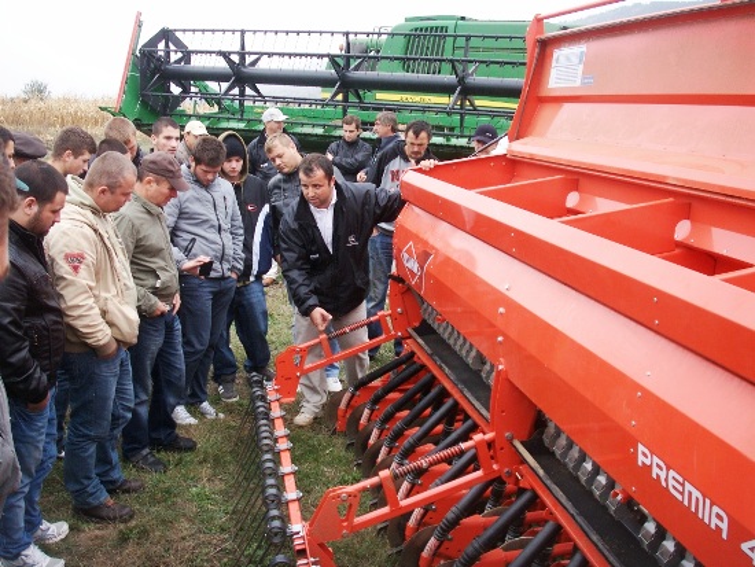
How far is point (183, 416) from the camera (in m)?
4.987
